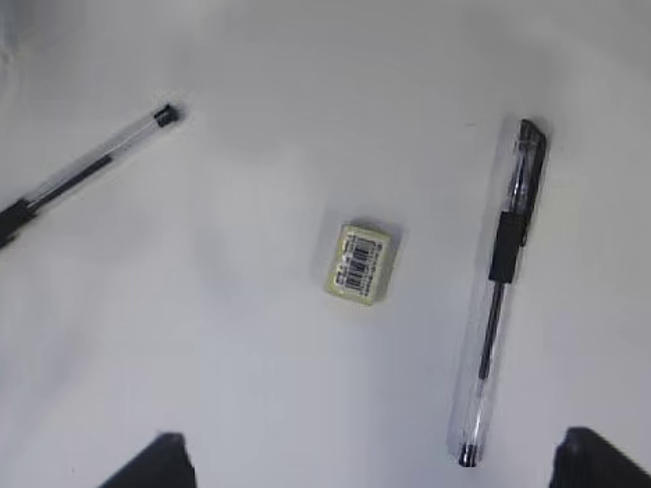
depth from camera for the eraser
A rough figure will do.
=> 30 cm
